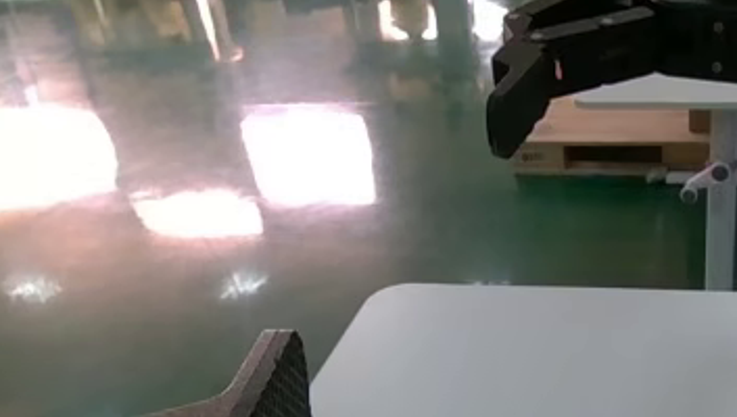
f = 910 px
Input: What's the 3D distance the point at <533, 215> to the point at <197, 372>?
(a) 2.18 metres (b) 0.57 metres (c) 0.29 metres (d) 1.11 metres
Output: d
Input: Is the point at <197, 372> farther from the camera than the point at <646, 340>, or is it the other way around?
(a) the point at <646, 340> (b) the point at <197, 372>
Output: b
Input: For this image, determine the depth of the point at <533, 215>.
(a) 1.04 metres (b) 1.70 metres (c) 2.76 metres (d) 4.49 metres
Output: c
Input: Which sits further from the lens, the point at <28, 113> or the point at <165, 342>?
(a) the point at <165, 342> (b) the point at <28, 113>
Output: b
